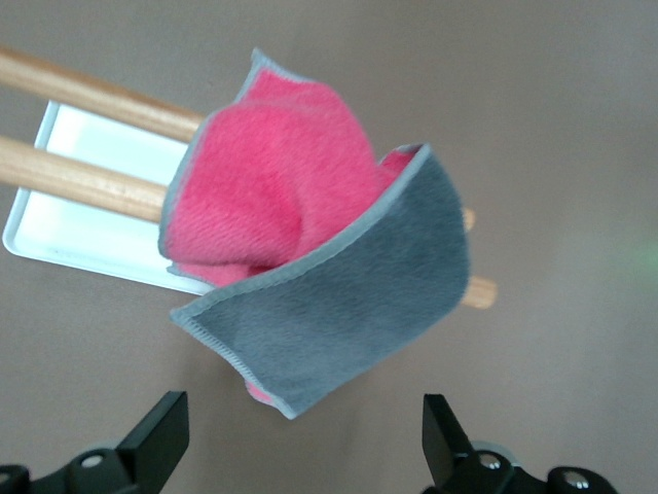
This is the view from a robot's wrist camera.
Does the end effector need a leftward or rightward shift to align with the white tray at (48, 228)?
For the white tray, it's left.
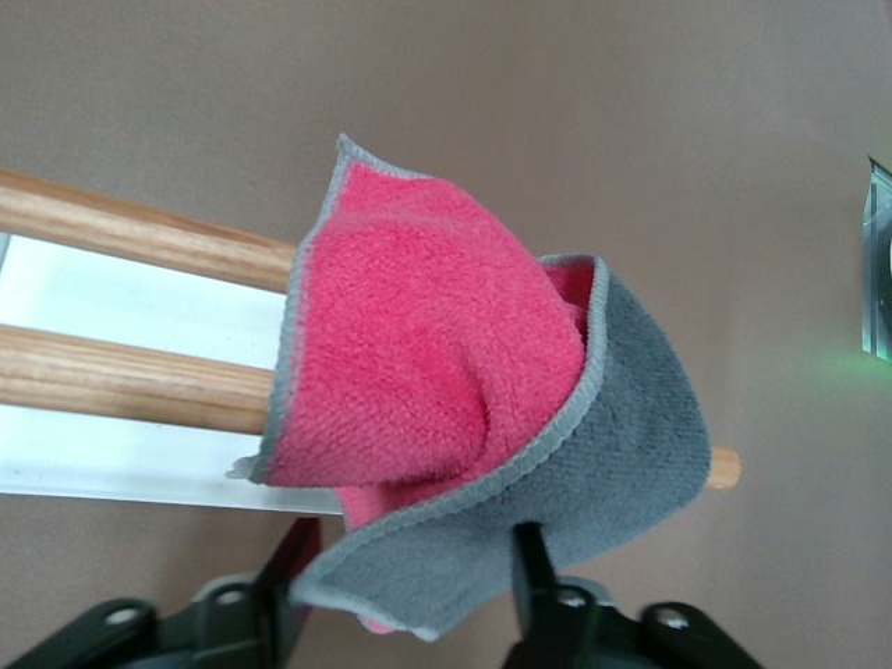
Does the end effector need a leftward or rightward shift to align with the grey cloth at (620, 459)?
For the grey cloth, it's right.
